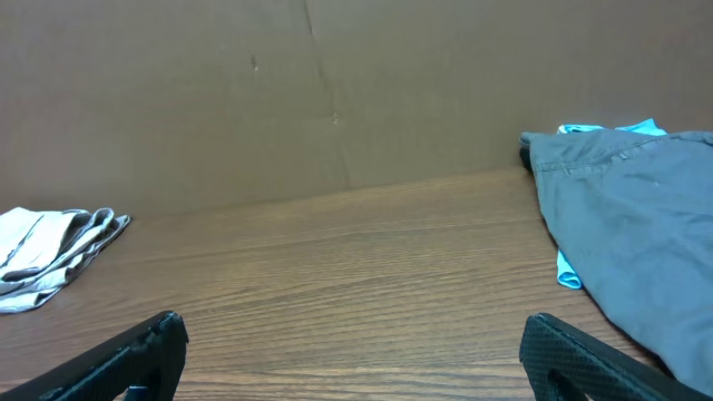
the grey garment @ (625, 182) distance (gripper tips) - 17.1 inches
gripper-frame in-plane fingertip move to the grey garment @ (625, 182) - right 11.9 inches and down 3.0 inches
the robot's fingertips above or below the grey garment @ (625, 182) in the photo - below
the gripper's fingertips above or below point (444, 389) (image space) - above
